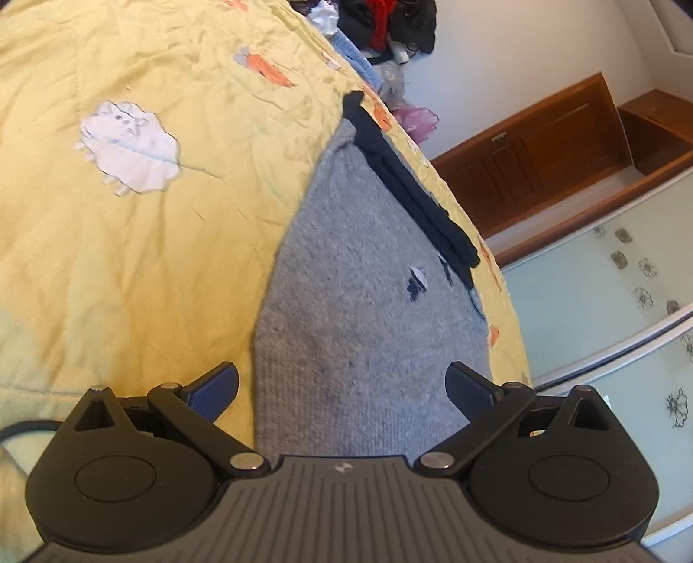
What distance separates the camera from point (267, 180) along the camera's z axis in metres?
0.221

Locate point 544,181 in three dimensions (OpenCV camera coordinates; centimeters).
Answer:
(177.4, -92.7, 233.5)

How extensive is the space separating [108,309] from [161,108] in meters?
0.137

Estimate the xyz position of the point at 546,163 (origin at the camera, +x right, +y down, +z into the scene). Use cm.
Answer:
(174.2, -105.4, 222.5)

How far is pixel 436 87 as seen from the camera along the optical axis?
2.065 metres

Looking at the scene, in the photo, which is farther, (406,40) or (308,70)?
(406,40)

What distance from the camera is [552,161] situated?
220.1 cm

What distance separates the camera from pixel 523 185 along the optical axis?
2.409 m

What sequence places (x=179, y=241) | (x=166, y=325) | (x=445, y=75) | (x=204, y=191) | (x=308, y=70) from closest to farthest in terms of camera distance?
(x=166, y=325), (x=179, y=241), (x=204, y=191), (x=308, y=70), (x=445, y=75)

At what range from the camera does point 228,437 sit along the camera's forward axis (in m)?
0.069

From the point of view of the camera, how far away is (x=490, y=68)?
1861 mm

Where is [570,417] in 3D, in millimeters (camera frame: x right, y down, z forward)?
(62, 35, 66)

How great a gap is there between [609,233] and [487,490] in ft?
5.957

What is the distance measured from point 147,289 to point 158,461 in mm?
92

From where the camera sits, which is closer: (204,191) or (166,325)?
(166,325)

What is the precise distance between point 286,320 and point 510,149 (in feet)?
8.971

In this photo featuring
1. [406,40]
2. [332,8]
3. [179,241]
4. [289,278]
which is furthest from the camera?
[406,40]

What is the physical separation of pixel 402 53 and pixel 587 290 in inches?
67.46

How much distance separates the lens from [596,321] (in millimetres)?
1045

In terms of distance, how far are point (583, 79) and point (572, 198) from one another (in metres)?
1.123

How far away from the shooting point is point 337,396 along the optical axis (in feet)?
0.623

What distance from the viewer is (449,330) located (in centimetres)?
39.1

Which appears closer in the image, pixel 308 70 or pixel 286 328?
pixel 286 328
